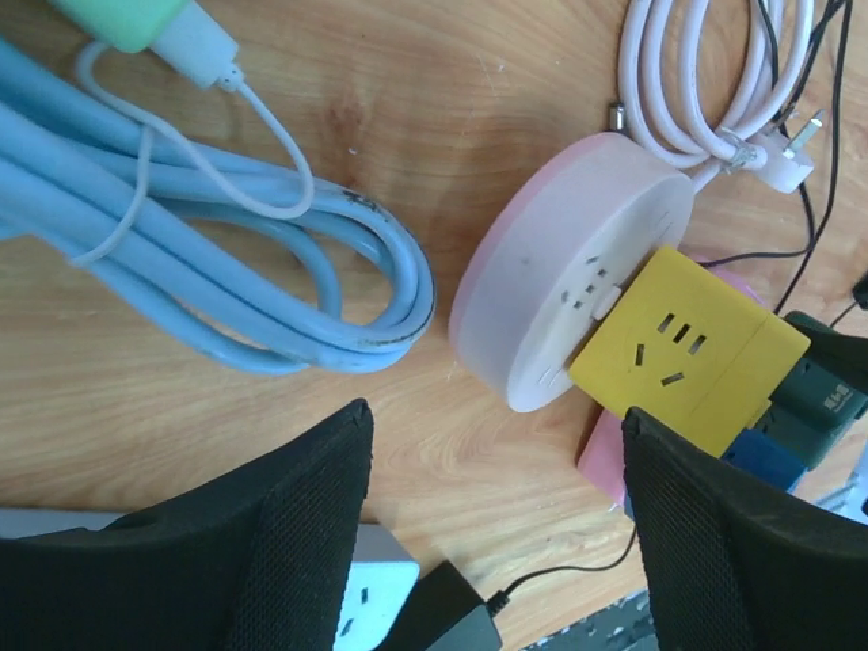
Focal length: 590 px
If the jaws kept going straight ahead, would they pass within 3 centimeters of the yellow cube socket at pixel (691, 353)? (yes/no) No
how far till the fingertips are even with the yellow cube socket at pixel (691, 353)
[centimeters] 4.0 centimeters
